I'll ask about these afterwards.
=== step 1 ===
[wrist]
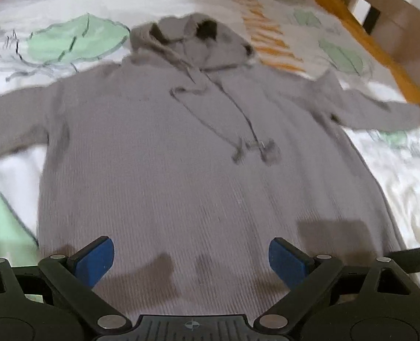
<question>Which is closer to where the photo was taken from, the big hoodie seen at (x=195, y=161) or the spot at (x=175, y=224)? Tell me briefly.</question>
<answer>The spot at (x=175, y=224) is closest.</answer>
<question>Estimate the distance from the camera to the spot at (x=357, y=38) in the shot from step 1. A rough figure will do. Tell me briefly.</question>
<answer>It's 747 mm away.</answer>
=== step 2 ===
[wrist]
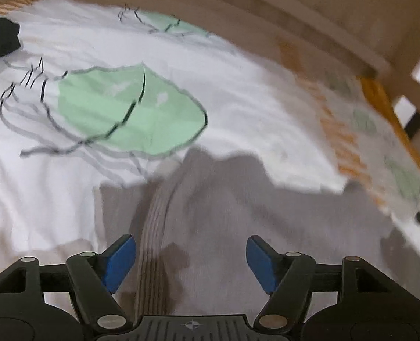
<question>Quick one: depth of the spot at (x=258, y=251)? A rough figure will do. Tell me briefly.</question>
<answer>Roughly 126 mm.</answer>
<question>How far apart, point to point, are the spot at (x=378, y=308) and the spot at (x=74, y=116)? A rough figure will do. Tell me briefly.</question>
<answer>Best guess: 326 mm.</answer>
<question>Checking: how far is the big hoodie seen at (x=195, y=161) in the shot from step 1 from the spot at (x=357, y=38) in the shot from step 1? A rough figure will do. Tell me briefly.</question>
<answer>It's about 804 mm.</answer>
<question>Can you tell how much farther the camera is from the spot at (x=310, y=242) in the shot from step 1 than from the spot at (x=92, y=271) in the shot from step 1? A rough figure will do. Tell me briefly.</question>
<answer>About 162 mm.</answer>
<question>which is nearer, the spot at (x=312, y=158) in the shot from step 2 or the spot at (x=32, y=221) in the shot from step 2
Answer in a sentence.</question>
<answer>The spot at (x=32, y=221) in the shot from step 2 is closer.</answer>
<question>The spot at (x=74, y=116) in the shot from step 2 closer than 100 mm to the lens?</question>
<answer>No</answer>
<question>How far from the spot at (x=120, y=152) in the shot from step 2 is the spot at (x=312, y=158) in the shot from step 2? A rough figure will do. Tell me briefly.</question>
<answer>About 309 mm.</answer>
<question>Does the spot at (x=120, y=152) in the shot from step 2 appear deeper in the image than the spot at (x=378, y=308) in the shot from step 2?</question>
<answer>Yes</answer>
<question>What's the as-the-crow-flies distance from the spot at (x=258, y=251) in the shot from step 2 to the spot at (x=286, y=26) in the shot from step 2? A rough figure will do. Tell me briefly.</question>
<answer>Approximately 1114 mm.</answer>
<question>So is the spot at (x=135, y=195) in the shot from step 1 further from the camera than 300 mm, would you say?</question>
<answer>No</answer>
